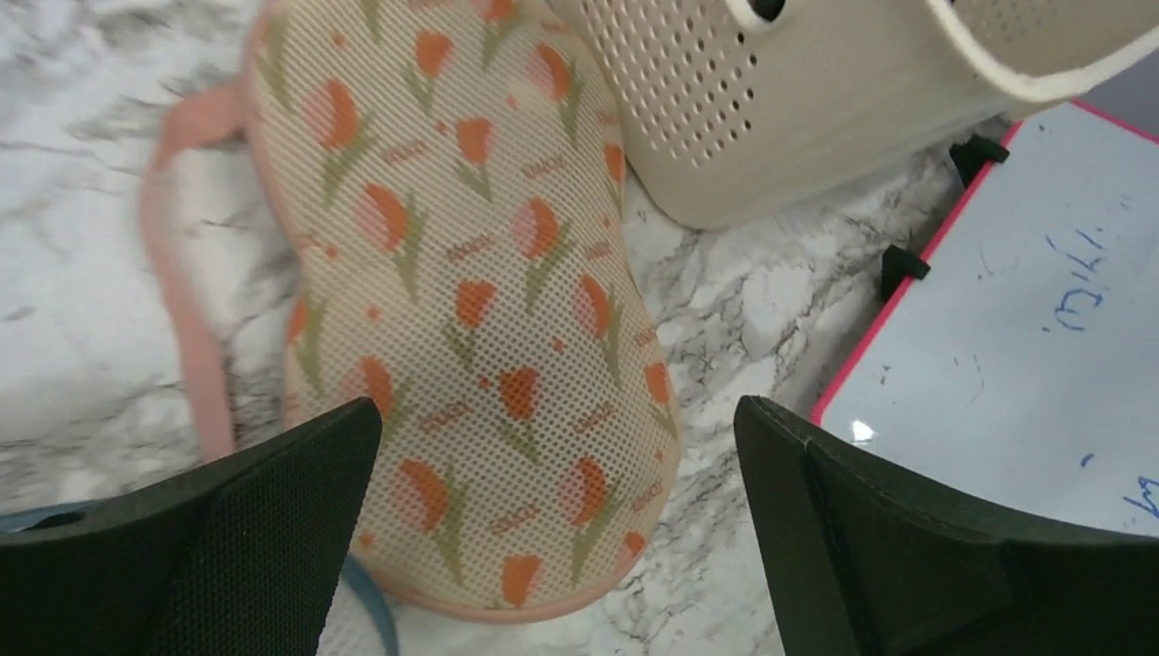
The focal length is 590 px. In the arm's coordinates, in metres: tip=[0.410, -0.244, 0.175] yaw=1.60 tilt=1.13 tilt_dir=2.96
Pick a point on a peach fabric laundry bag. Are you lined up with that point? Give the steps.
Peach fabric laundry bag: at (420, 110)
Where the gripper would land, going straight down: (451, 431)
Error right in the image ~ -0.023 m
Error up in the image ~ 0.145 m
Image right, in the arm's axes = (cos(yaw), sin(yaw)) = (cos(1.60), sin(1.60)) = (-0.029, 1.000)
Image up, in the arm's axes = (-sin(yaw), cos(yaw)) = (-1.000, -0.029)
Move = error right * image right + error up * image up = -0.023 * (-0.029, 1.000) + 0.145 * (-1.000, -0.029) = (-0.144, -0.027) m
Goal = tip + move = (0.410, -0.244) + (-0.144, -0.027) = (0.266, -0.271) m
Distance to move = sqrt((-0.144)**2 + (-0.027)**2) = 0.147 m
Lined up (within 0.02 m)? 0.147 >= 0.02, so no
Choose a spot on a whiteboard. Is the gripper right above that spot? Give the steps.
Whiteboard: at (995, 386)
Where the gripper would land, going straight down: (451, 431)
Error right in the image ~ 0.333 m
Error up in the image ~ 0.033 m
Image right, in the arm's axes = (cos(yaw), sin(yaw)) = (cos(1.60), sin(1.60)) = (-0.029, 1.000)
Image up, in the arm's axes = (-sin(yaw), cos(yaw)) = (-1.000, -0.029)
Move = error right * image right + error up * image up = 0.333 * (-0.029, 1.000) + 0.033 * (-1.000, -0.029) = (-0.043, 0.332) m
Goal = tip + move = (0.410, -0.244) + (-0.043, 0.332) = (0.367, 0.088) m
Distance to move = sqrt((-0.043)**2 + 0.332**2) = 0.335 m
Lined up (within 0.02 m)? 0.335 >= 0.02, so no
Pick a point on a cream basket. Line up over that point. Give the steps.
Cream basket: at (782, 103)
Where the gripper would land, going straight down: (451, 431)
Error right in the image ~ 0.113 m
Error up in the image ~ 0.135 m
Image right, in the arm's axes = (cos(yaw), sin(yaw)) = (cos(1.60), sin(1.60)) = (-0.029, 1.000)
Image up, in the arm's axes = (-sin(yaw), cos(yaw)) = (-1.000, -0.029)
Move = error right * image right + error up * image up = 0.113 * (-0.029, 1.000) + 0.135 * (-1.000, -0.029) = (-0.138, 0.109) m
Goal = tip + move = (0.410, -0.244) + (-0.138, 0.109) = (0.272, -0.135) m
Distance to move = sqrt((-0.138)**2 + 0.109**2) = 0.176 m
Lined up before moving (within 0.02 m)? 0.176 >= 0.02, so no
